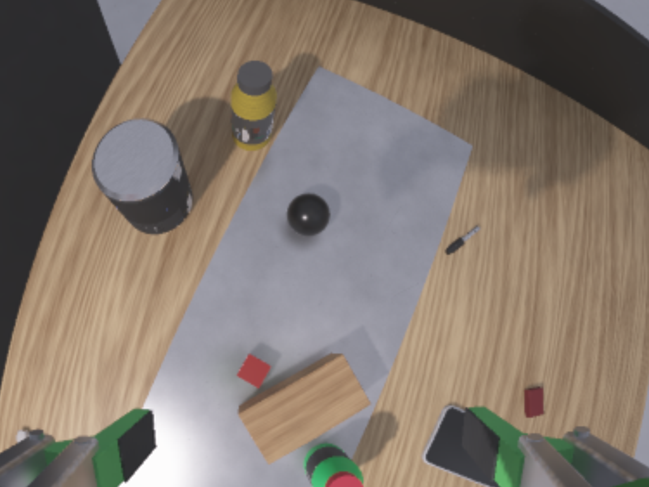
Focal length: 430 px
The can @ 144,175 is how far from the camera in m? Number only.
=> 0.308
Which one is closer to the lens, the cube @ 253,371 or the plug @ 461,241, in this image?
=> cube
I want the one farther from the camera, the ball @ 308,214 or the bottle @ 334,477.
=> ball
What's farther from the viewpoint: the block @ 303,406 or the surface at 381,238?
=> surface at 381,238
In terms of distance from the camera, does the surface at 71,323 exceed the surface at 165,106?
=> no
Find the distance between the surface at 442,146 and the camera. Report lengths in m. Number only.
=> 0.489
